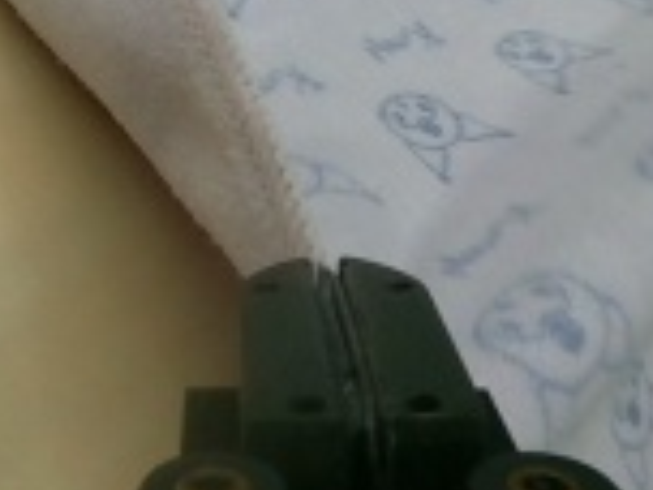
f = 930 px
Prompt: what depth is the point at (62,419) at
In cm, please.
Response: That's 13.7 cm.

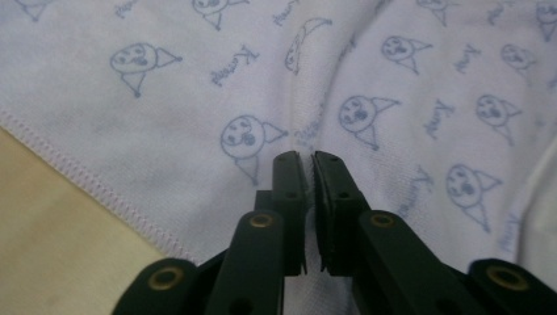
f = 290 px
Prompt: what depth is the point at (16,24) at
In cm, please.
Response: That's 13.0 cm.

